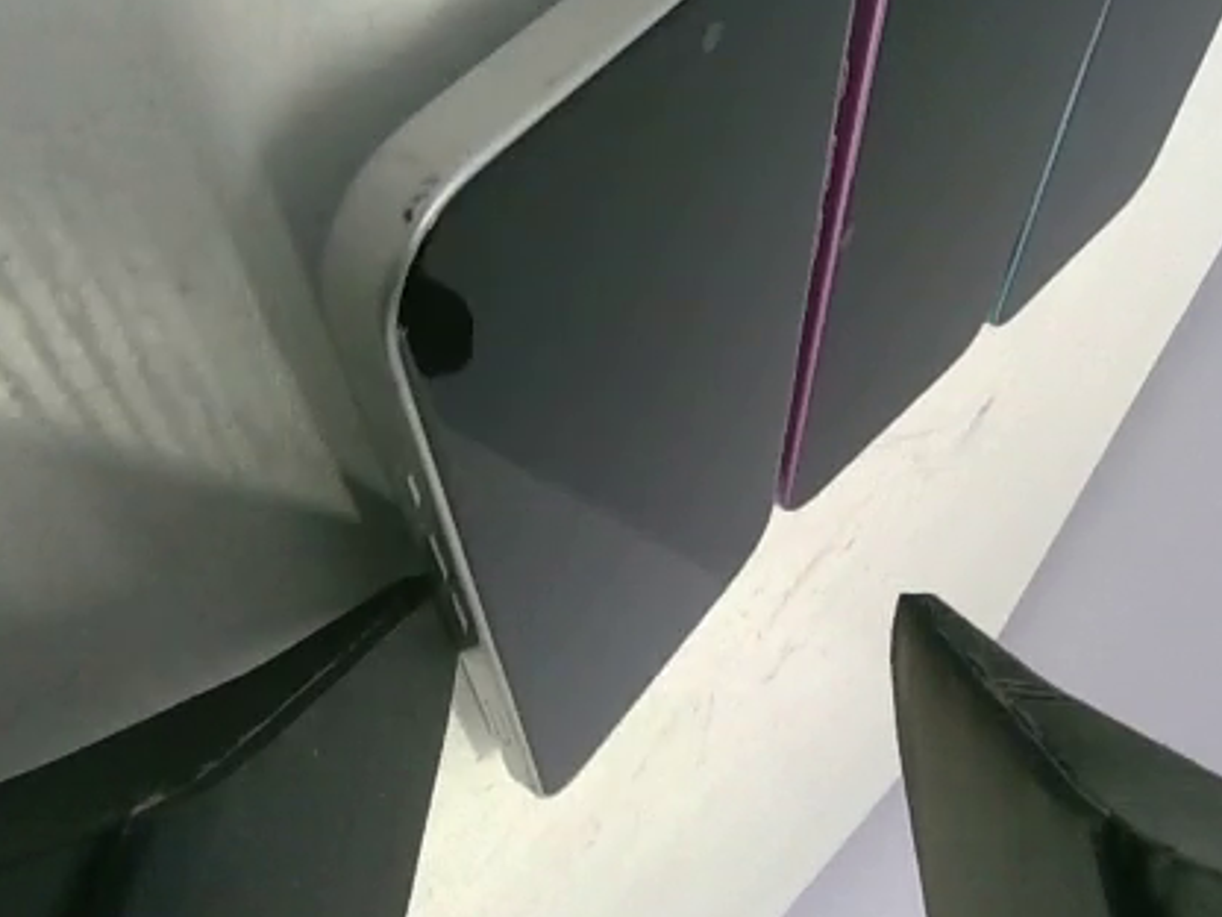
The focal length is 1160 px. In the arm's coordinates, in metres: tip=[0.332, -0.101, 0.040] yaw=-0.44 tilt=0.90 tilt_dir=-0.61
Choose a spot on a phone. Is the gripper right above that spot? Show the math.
Phone: at (568, 265)
Spot straight below the gripper: (583, 545)
Gap right in the picture ≈ 0.003 m
Gap up in the picture ≈ 0.051 m
Picture right, in the arm's axes = (cos(yaw), sin(yaw)) = (cos(-0.44), sin(-0.44)) = (0.905, -0.426)
Picture up, in the arm's axes = (-sin(yaw), cos(yaw)) = (0.426, 0.905)
Move = gap right × picture right + gap up × picture up = 0.003 × (0.905, -0.426) + 0.051 × (0.426, 0.905) = (0.024, 0.045) m
Target = tip + move = (0.332, -0.101) + (0.024, 0.045) = (0.356, -0.056) m
Distance to move = √(0.024² + 0.045²) = 0.051 m
Lined up (within 0.02 m)? 0.051 ≥ 0.02, so no
